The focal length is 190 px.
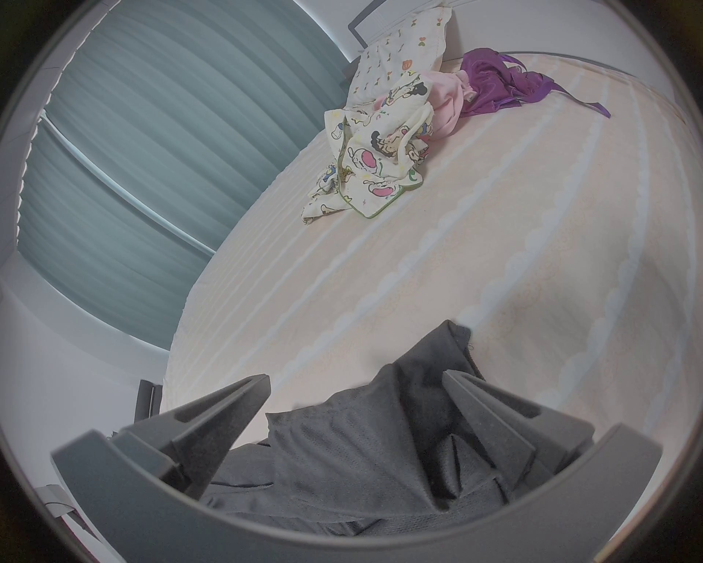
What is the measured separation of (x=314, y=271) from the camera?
0.259 m

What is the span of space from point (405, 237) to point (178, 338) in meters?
1.185

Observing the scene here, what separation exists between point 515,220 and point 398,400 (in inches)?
6.64

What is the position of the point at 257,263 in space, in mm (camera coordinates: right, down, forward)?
(-221, -44, 422)

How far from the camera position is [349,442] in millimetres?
103

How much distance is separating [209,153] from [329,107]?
2.972 ft

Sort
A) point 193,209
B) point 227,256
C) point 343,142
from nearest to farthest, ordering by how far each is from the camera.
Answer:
point 343,142
point 227,256
point 193,209

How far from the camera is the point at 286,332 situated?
0.234 meters

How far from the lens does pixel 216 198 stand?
1.145m

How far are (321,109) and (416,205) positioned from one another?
4.780 feet

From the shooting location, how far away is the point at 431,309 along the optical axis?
0.465 feet

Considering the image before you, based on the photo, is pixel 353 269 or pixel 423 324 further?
pixel 353 269

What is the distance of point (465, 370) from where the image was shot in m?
0.099

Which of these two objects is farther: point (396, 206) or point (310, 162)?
point (310, 162)

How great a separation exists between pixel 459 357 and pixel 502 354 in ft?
0.101

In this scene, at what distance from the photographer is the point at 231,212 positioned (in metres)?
1.255

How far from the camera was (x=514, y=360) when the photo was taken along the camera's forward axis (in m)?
0.091

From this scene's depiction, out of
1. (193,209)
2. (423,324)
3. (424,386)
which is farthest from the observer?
(193,209)

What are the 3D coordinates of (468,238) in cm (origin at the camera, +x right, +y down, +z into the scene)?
(10.3, -3.9, 14.9)

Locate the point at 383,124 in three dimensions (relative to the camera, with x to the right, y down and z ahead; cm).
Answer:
(3.9, -18.8, 18.5)

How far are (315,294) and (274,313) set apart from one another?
0.294 feet

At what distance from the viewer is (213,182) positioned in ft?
3.510

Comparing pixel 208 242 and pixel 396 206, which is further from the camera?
pixel 208 242
